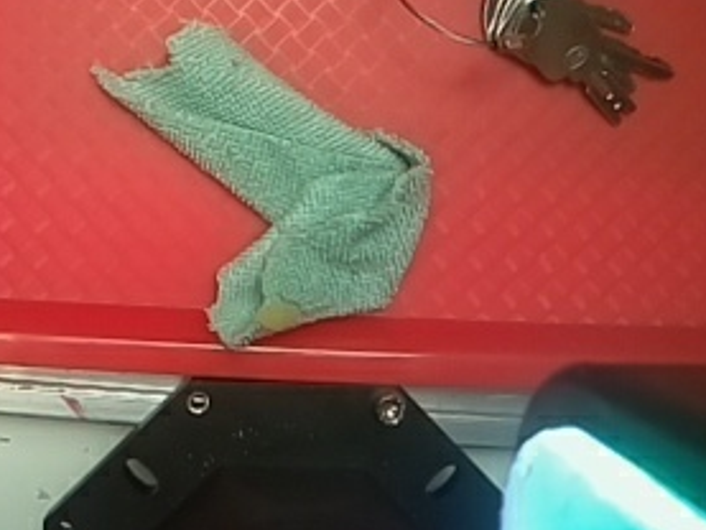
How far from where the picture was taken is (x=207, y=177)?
26.8 cm

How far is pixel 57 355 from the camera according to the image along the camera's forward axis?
25.4 cm

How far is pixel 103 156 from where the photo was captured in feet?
0.86

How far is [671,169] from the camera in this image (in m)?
0.30

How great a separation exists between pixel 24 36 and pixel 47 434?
5.08 inches

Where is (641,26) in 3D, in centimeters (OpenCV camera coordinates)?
(9.6, -7.9, 29.1)

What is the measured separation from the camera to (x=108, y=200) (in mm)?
263

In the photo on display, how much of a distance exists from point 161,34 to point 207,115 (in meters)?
0.03

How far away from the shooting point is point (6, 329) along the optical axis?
0.822 feet

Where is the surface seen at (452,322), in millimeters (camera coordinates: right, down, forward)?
(32, 18, 287)

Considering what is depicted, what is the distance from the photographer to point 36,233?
259mm

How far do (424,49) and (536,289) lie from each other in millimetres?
86

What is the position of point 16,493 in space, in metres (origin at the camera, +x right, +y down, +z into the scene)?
(-0.106, 0.075, 0.264)

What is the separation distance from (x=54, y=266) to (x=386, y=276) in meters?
0.11

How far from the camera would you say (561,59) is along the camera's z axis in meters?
0.28

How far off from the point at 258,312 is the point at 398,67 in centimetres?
9.1

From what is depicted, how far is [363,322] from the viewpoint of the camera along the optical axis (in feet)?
0.93
